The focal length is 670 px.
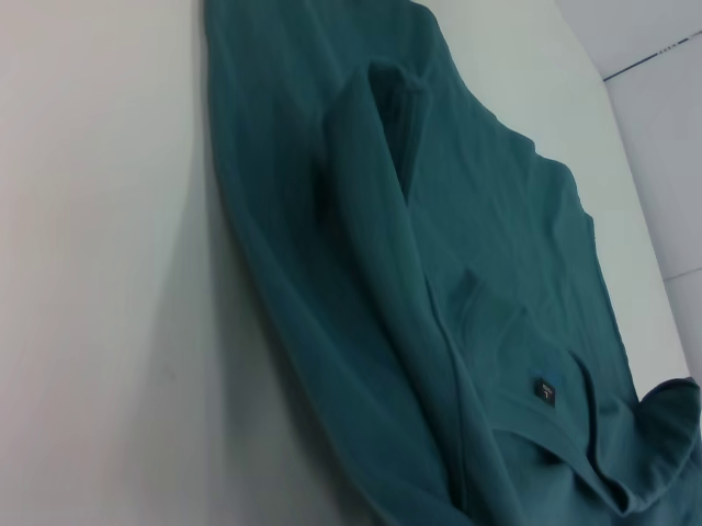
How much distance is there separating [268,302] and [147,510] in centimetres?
8.3

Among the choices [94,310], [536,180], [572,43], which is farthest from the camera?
[572,43]

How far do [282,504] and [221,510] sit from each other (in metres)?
0.027

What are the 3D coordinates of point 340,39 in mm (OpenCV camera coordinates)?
(-2, -126, 370)

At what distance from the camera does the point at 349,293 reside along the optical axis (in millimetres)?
278

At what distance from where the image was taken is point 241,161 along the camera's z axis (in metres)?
0.263

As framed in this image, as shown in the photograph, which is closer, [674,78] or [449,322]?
[449,322]

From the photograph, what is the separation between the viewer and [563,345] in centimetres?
48.3

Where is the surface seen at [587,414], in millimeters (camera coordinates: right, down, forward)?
(157, 95, 436)

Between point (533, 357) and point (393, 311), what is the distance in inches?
6.56

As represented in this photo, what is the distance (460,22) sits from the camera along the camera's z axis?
1.925 ft

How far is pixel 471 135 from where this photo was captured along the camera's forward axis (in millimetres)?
494

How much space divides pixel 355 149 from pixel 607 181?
68.9 centimetres

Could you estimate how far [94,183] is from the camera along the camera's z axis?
0.207m

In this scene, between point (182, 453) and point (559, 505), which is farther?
point (559, 505)

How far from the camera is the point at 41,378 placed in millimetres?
171

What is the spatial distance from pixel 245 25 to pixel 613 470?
1.151 feet

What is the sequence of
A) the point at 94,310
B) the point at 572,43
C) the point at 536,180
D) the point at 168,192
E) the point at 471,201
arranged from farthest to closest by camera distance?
the point at 572,43, the point at 536,180, the point at 471,201, the point at 168,192, the point at 94,310

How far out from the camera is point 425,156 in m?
0.416

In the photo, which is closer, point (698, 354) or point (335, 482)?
point (335, 482)

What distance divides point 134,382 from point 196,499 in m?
0.039

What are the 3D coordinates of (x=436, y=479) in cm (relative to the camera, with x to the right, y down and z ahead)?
(3.6, 8.2, 26.0)

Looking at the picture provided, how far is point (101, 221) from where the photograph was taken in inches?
8.02
